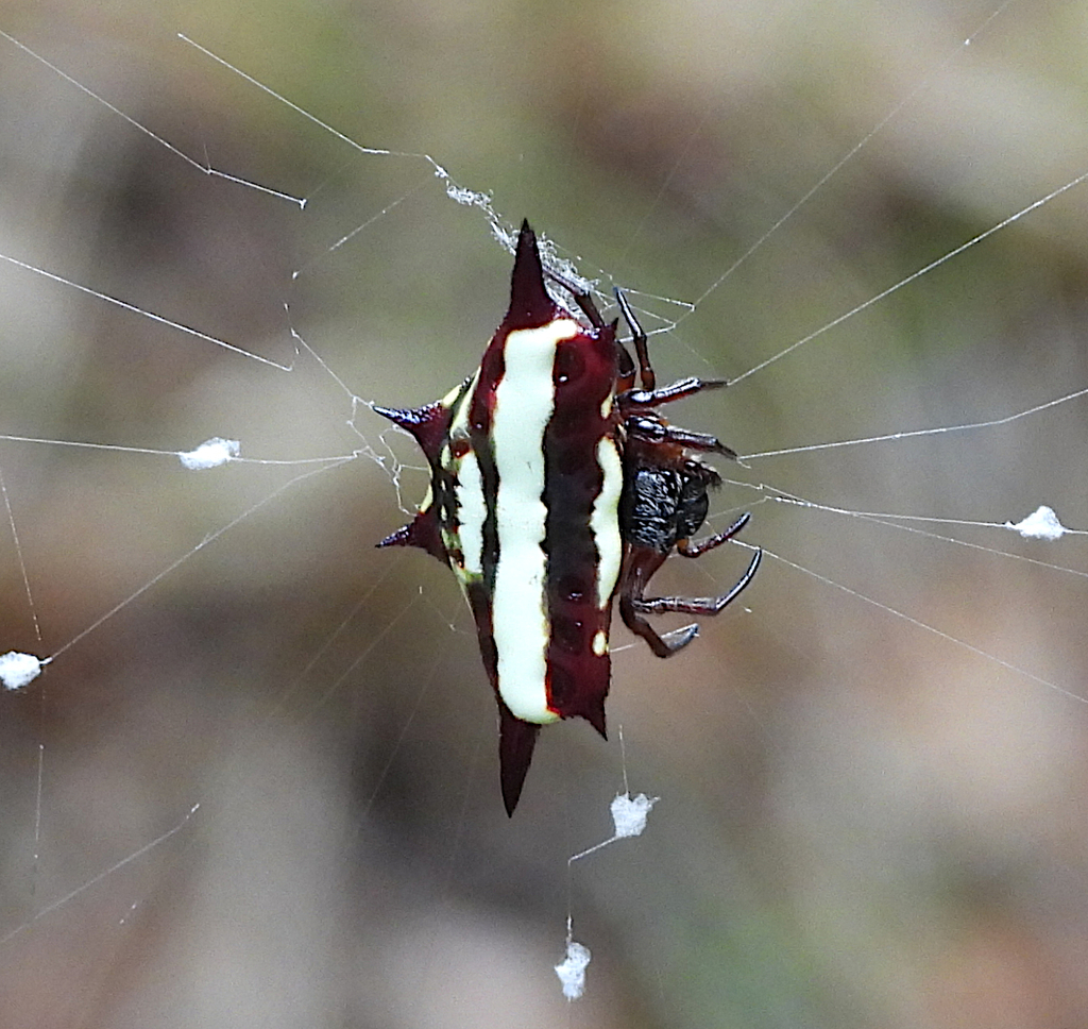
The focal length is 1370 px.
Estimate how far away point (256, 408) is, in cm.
3.9
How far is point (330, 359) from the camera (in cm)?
4.0
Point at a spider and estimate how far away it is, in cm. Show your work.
Pixel: (560, 505)
Edges: (512, 810), (526, 222)
Apparent size = √((526 − 512)² + (810 − 222)²) = 588 px
Real size ≈ 1.2 cm
Distance = focal length × real size / apparent size = 1370 × 1.2 / 588 = 2.8 cm
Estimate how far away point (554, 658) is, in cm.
2.9
